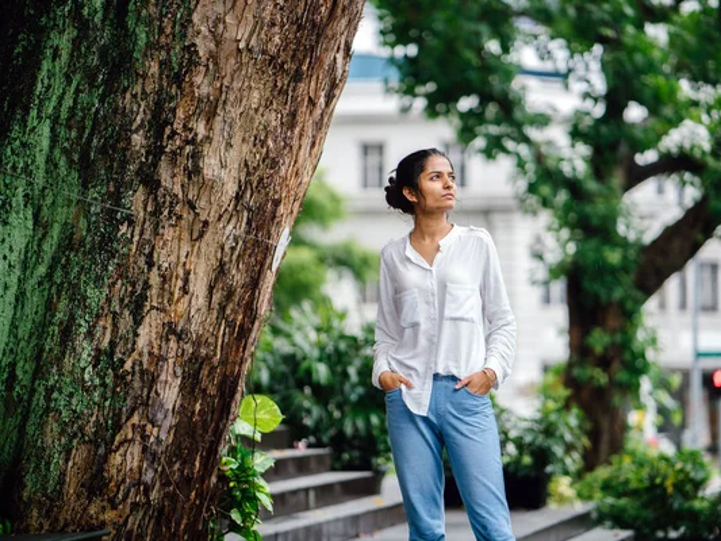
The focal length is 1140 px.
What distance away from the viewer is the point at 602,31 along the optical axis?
13.5 m

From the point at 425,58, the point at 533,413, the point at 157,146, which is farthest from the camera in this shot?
the point at 425,58

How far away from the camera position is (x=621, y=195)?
14098 mm

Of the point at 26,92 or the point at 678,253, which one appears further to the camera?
the point at 678,253

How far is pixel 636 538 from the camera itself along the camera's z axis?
30.9 ft

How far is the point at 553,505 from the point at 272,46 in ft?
26.5

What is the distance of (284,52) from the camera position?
149 inches

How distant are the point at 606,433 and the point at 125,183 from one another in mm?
11489

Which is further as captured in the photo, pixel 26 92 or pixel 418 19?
pixel 418 19

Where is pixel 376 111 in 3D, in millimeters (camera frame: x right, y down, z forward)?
(549, -5372, 38496)

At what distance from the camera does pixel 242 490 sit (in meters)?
4.62

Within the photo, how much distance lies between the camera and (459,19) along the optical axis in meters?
13.4

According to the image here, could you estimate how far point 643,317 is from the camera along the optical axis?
47.7 ft

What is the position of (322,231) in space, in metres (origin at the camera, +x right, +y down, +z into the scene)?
(-1.13, -1.15, 34.11)

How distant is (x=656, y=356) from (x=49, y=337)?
12.5 m

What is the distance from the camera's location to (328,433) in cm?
932

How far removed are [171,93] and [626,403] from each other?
11805mm

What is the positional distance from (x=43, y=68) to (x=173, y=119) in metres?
0.63

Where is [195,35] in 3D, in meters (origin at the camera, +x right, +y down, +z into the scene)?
(-0.54, -0.76, 3.72)

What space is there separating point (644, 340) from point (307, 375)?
20.5ft

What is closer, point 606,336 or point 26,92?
point 26,92

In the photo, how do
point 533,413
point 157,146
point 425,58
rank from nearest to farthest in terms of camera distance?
1. point 157,146
2. point 533,413
3. point 425,58

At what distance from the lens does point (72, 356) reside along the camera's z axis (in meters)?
3.73
